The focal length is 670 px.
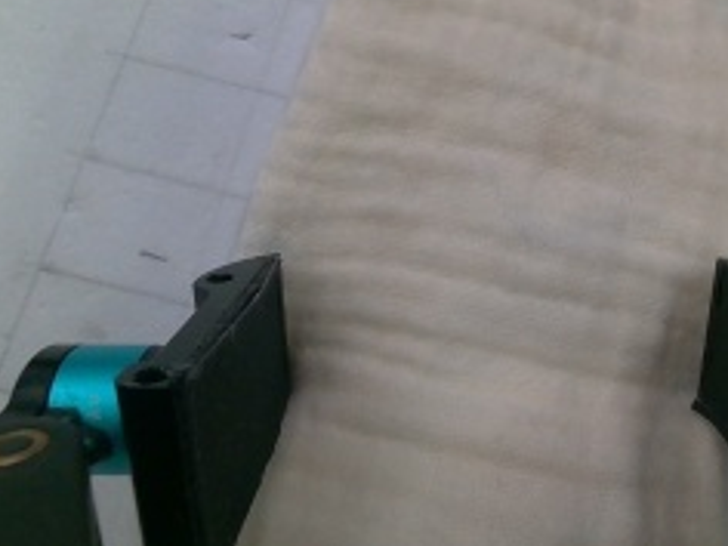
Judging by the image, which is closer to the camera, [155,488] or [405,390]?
[155,488]

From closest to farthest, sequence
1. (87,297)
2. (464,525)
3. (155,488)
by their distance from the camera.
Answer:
1. (155,488)
2. (464,525)
3. (87,297)

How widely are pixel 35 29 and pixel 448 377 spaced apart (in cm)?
9.4

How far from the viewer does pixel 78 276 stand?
0.369 feet

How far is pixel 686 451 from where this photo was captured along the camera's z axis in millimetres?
96

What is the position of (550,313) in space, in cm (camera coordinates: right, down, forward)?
(2.9, 0.6, 10.0)

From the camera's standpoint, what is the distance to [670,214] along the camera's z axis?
0.098 m

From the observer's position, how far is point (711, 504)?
0.101 meters

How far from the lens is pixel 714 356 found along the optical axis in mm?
88

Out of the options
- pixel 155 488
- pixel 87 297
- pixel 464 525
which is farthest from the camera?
pixel 87 297

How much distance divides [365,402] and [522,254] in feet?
0.115

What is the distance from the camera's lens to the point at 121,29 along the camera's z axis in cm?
12.2

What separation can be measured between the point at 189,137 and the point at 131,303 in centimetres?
3.0

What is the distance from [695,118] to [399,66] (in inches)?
2.11

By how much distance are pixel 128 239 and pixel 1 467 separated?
5.8 centimetres

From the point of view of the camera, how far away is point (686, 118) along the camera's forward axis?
0.114 m

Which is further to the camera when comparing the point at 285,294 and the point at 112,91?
the point at 112,91

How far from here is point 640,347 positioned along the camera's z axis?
0.307ft

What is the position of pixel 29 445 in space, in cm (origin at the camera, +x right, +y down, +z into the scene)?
(-3.0, 1.6, 6.4)

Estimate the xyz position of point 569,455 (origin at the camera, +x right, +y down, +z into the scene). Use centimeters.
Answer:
(2.8, 2.5, 9.0)

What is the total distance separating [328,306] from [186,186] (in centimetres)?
3.7

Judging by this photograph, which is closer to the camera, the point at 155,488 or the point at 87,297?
the point at 155,488

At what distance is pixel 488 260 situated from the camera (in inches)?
4.18
